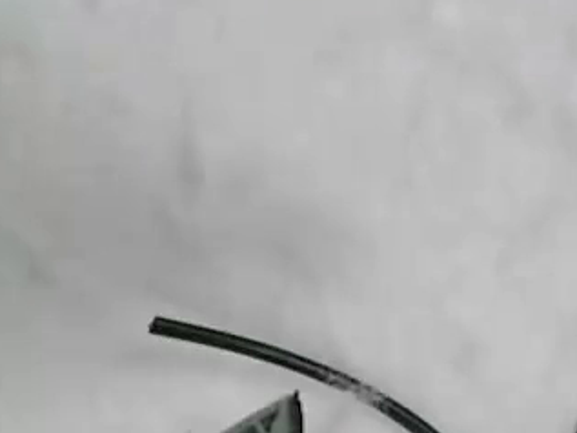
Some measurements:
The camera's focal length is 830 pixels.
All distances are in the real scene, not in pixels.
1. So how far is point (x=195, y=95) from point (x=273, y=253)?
about 3.7 cm
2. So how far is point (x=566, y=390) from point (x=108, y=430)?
about 10.2 cm
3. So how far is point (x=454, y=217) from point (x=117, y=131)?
about 7.3 cm
